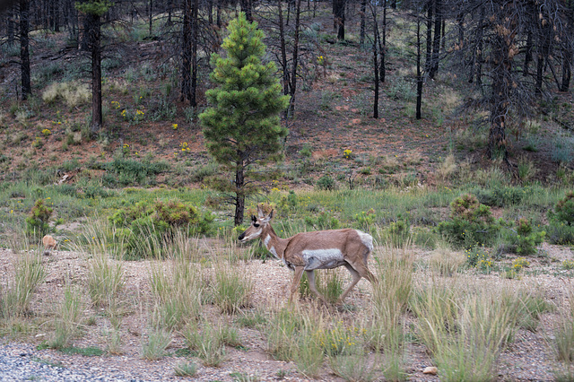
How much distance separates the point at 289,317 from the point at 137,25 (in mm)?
44961

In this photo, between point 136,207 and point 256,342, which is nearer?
point 256,342

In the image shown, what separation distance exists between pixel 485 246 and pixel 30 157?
22.4 m

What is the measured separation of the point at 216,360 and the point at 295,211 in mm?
10331

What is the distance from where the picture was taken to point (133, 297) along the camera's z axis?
6.75 meters

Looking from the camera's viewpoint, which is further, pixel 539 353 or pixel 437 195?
pixel 437 195

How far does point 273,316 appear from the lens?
5805 mm

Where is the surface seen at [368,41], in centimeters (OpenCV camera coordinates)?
(644, -1185, 4044)

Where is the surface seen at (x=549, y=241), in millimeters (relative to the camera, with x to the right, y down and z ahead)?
(6047, 1168, 11750)

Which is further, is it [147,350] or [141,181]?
[141,181]

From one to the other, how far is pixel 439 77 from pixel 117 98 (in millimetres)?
22686

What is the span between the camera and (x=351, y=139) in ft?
90.1

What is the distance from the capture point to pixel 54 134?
27734 mm

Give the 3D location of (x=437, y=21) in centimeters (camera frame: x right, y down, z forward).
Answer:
(885, -1001, 3002)

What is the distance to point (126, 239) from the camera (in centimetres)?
1045

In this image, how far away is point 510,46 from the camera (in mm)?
20828

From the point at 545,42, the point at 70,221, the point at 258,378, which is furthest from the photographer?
the point at 545,42

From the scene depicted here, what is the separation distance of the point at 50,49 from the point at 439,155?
101ft

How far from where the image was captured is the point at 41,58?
3731 cm

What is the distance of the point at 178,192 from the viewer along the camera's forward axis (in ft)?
64.2

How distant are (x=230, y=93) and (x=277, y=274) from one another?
4656mm

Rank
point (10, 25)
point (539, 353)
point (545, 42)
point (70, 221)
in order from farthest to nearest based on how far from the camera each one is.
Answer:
1. point (10, 25)
2. point (545, 42)
3. point (70, 221)
4. point (539, 353)

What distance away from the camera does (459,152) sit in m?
25.2
